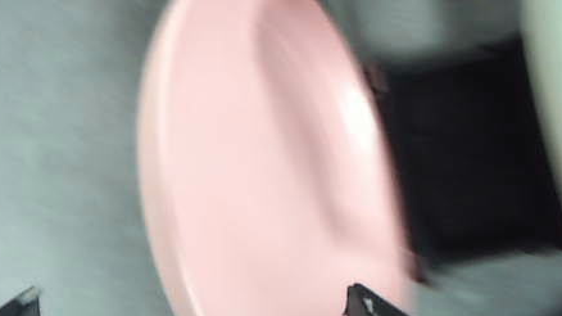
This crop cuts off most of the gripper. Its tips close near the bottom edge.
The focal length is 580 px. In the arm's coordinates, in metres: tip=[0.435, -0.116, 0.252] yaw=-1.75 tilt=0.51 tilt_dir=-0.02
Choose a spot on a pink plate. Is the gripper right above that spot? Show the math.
Pink plate: pixel (263, 204)
Spot straight below the gripper: (224, 281)
Offset right in the picture ≈ 0.016 m
Offset up in the picture ≈ 0.033 m
Picture right, in the arm's axes = (cos(yaw), sin(yaw)) = (cos(-1.75), sin(-1.75)) = (-0.178, -0.984)
Picture up, in the arm's axes = (-sin(yaw), cos(yaw)) = (0.984, -0.178)
Move = offset right × picture right + offset up × picture up = 0.016 × (-0.178, -0.984) + 0.033 × (0.984, -0.178) = (0.030, -0.022) m
Goal = tip + move = (0.435, -0.116) + (0.030, -0.022) = (0.465, -0.138) m
Length of the move = √(0.030² + (-0.022)²) = 0.037 m
Lined up (within 0.02 m)? 0.037 ≥ 0.02, so no
